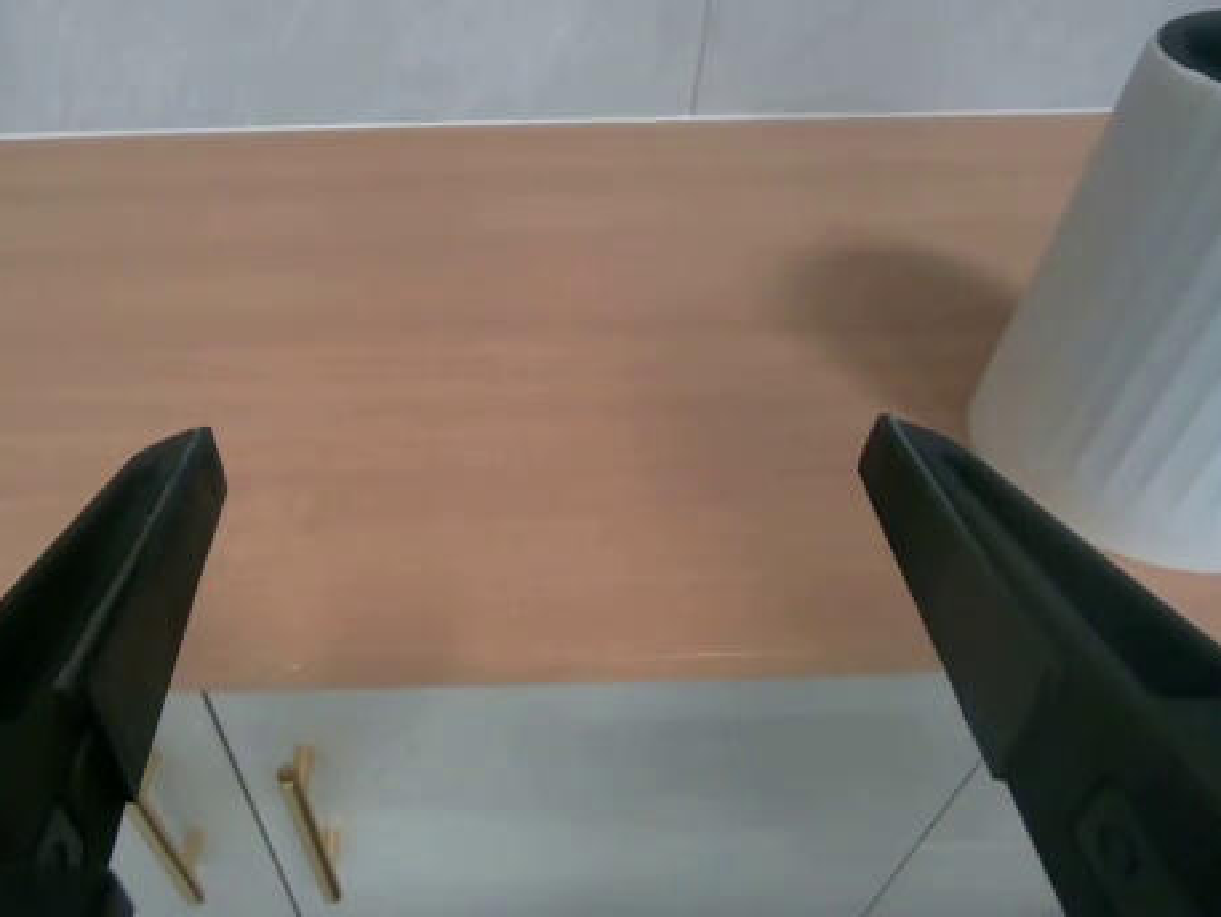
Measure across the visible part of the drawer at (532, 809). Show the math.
Physical size ≈ 37.2 cm
Endpoints: (260, 817), (945, 799)
Apparent size = sqrt((945 - 260)^2 + (817 - 799)^2) = 685 px
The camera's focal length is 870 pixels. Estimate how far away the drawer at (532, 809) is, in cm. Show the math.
Depth = focal length * physical size / apparent size = 870 * 37.2 / 685 = 47.2 cm
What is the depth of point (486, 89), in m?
0.760
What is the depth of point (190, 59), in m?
0.736
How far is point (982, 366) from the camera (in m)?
0.495
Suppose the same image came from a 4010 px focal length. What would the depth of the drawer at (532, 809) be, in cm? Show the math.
Depth = focal length * physical size / apparent size = 4010 * 37.2 / 685 = 217.8 cm
